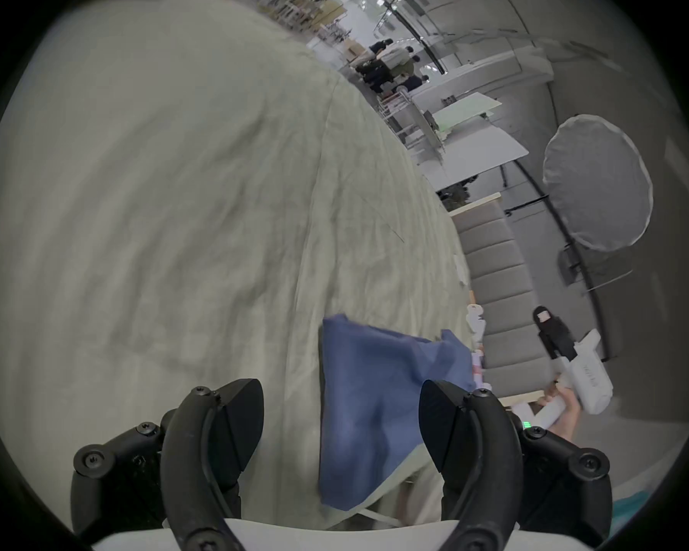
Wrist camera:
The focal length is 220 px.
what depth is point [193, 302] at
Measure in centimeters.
9.6
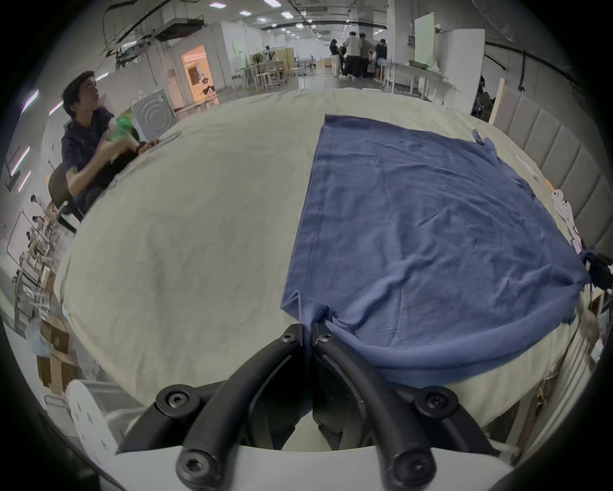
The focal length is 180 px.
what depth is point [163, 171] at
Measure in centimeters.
32.0
